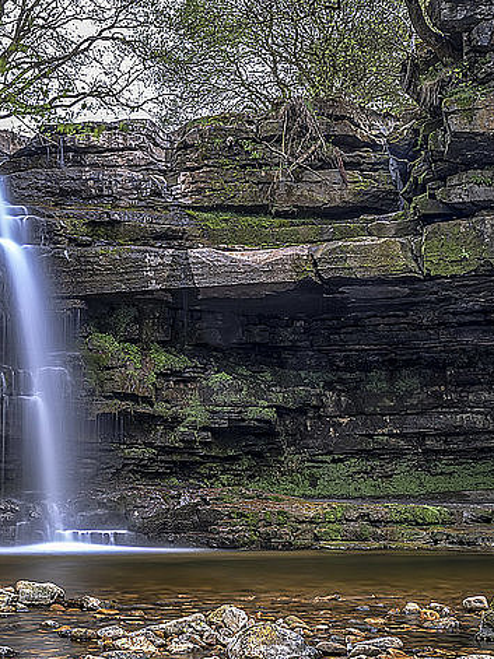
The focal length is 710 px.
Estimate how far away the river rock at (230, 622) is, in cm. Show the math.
Endpoints: (206, 619), (249, 620)
Real span ~ 35.1 cm
Apparent span = sqrt((249 - 206)**2 + (620 - 619)**2) = 43 px
Depth = focal length * real span / apparent span = 710 * 35.1 / 43 = 579.6 cm
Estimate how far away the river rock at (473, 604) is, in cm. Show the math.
Endpoints: (462, 605), (488, 602)
Real span ~ 24.2 cm
Apparent span = sqrt((488 - 462)**2 + (605 - 602)**2) = 26 px
Depth = focal length * real span / apparent span = 710 * 24.2 / 26 = 660.8 cm
